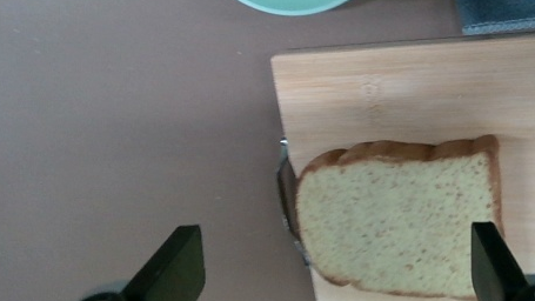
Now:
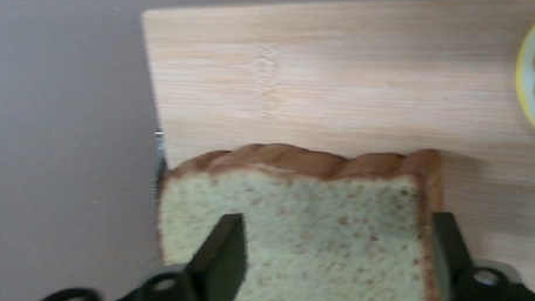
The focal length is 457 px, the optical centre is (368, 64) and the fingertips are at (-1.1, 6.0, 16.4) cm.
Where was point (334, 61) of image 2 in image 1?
[422, 83]
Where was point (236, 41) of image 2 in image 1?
[349, 74]
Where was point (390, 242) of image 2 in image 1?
[471, 196]
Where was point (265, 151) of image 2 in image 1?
[375, 146]
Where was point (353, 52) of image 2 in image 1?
[435, 77]
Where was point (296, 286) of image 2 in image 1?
[405, 233]
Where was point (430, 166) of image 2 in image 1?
[494, 145]
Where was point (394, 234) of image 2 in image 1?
[474, 190]
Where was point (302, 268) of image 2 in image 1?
[409, 221]
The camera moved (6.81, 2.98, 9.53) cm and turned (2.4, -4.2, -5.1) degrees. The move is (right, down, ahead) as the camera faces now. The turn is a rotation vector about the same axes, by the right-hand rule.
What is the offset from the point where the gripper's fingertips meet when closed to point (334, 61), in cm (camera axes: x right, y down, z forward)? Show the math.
Match in image 1: (422, 83)
Lens distortion: small
Without the rotation = (422, 83) rotated by (-2.4, 4.2, 5.1) degrees = (454, 109)
Disparity in x = 454 - 334 = 120 px
Pixels from centre = 454 - 368 = 86 px
Depth = (focal length * move right - pixels from centre * move ahead) / disparity = (457 * 6.81 - 86 * 9.53) / 120 = (3112.17 - 819.58) / 120 = 2292.59 / 120 = 19.1 cm
Right of the camera = (x - centre x) * depth / focal length = (334 - 368) * 19.1 / 457 = -1.4 cm
Down from the camera = (y - centre y) * depth / focal length = (61 - 64) * 19.1 / 457 = -0.1 cm
Offset = (right, down, depth) - fingertips = (-1.4, -0.1, 19.1) - (-1.1, 6.0, 16.4) = (-0.3, -6.1, 2.7) cm
Is that point where the fingertips would close? no
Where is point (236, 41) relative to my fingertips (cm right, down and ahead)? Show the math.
Match in image 1: (349, 74)
Lens distortion: small
Without the rotation = (349, 74) rotated by (-2.4, 4.2, 5.1) degrees = (381, 93)
Disparity in x = 381 - 236 = 145 px
Pixels from centre = 381 - 368 = 13 px
Depth = (focal length * move right - pixels from centre * move ahead) / disparity = (457 * 6.81 - 13 * 9.53) / 145 = (3112.17 - 123.89) / 145 = 2988.28 / 145 = 20.6 cm
Right of the camera = (x - centre x) * depth / focal length = (236 - 368) * 20.6 / 457 = -6.0 cm
Down from the camera = (y - centre y) * depth / focal length = (41 - 64) * 20.6 / 457 = -1.0 cm
Offset = (right, down, depth) - fingertips = (-6.0, -1.0, 20.6) - (-1.1, 6.0, 16.4) = (-4.9, -7.0, 4.2) cm
Is that point where the fingertips would close? no
